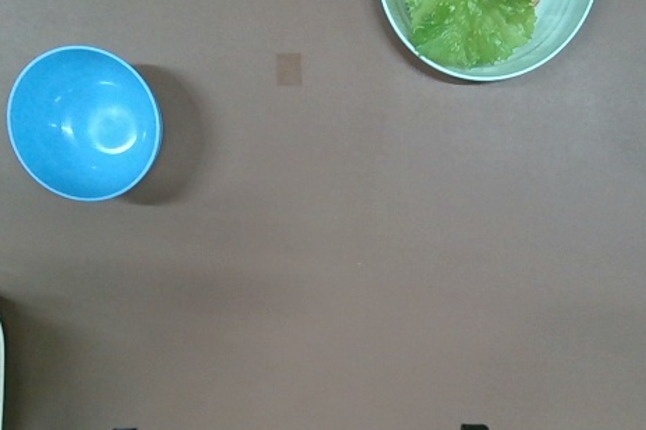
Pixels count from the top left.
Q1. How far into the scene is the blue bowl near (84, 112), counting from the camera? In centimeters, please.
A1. 51.5

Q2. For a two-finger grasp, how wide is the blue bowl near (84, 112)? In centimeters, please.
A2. 13.0

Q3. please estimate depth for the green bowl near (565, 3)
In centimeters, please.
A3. 48.5

